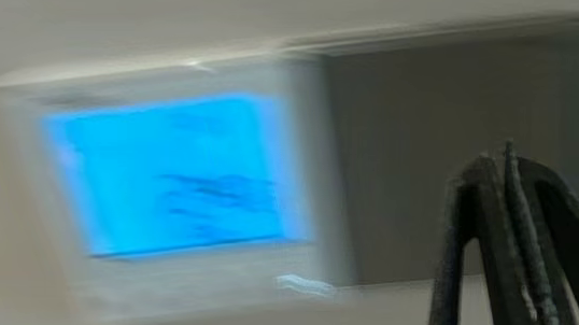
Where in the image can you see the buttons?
(195,292)

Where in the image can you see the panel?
[173,174]

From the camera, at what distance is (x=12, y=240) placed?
24.7cm

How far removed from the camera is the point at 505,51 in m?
0.201

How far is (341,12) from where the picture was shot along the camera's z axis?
213mm

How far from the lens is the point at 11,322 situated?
260 millimetres
